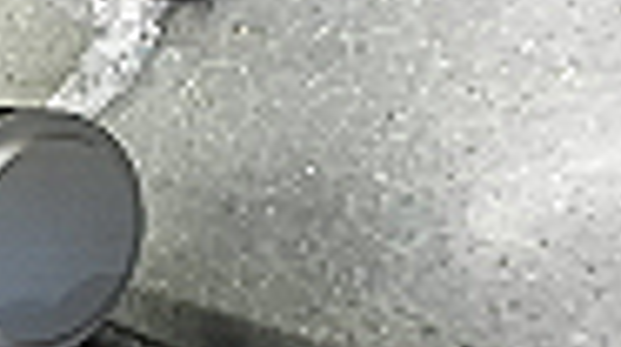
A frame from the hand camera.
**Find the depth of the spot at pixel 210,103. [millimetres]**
596

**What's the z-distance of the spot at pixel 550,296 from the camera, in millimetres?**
424

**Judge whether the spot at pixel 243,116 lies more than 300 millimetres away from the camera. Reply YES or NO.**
YES.

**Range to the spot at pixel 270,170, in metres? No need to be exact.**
0.55

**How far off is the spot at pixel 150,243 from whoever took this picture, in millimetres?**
631

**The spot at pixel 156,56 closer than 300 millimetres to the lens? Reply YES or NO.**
NO.

